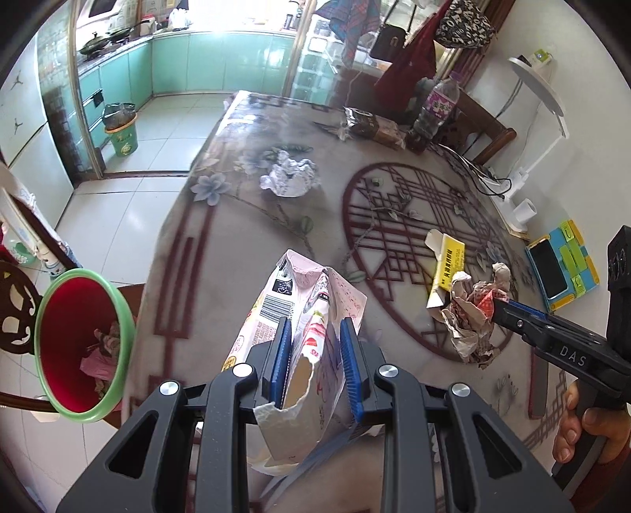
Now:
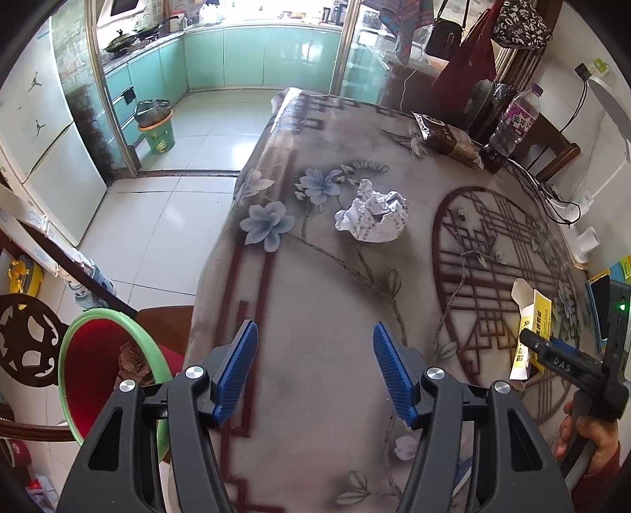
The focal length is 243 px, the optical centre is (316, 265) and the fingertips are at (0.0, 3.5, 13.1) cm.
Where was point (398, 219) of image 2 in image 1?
[306, 176]
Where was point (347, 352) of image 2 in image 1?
[266, 272]
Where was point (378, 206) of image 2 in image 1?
[291, 168]
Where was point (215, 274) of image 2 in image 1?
[171, 222]
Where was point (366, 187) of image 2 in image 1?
[284, 156]
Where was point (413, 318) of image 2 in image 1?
[322, 251]
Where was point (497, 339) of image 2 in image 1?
[410, 275]
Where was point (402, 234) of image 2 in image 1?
[315, 191]
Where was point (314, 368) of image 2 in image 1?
[240, 284]
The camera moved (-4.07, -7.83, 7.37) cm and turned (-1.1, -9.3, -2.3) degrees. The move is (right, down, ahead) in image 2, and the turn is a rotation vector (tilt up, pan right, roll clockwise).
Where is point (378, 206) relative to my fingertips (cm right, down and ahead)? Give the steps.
Same point in image 1: (291, 168)
Lens distortion: too large to triangulate
Depth ~ 23.6 cm
Right of the camera ~ 6.3 cm
Down from the camera ~ -6.0 cm
From the fingertips = (right, down, depth) - fingertips = (6.3, -6.0, 23.6) - (0.0, 3.5, 13.1) = (6.3, -9.5, 10.5) cm
Between the fingers? no
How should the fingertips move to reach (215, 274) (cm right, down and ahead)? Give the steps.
Same point in image 1: (171, 222)
Lens distortion: too large to triangulate
Depth ~ 22.7 cm
Right of the camera ~ -10.0 cm
Down from the camera ~ 0.9 cm
From the fingertips = (right, down, depth) - fingertips = (-10.0, 0.9, 22.7) - (0.0, 3.5, 13.1) = (-10.0, -2.6, 9.6) cm
Between the fingers? no
